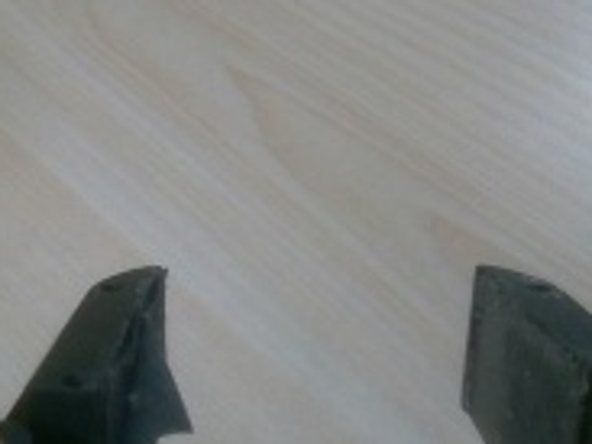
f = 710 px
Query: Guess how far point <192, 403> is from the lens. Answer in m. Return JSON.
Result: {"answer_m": 0.173}
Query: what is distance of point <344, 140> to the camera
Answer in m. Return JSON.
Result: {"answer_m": 0.227}
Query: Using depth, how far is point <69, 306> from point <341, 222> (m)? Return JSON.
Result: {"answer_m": 0.081}
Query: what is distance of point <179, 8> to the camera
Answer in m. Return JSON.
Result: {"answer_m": 0.261}
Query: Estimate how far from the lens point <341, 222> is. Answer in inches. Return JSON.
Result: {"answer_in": 8.2}
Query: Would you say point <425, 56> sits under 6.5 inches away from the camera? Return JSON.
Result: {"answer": false}
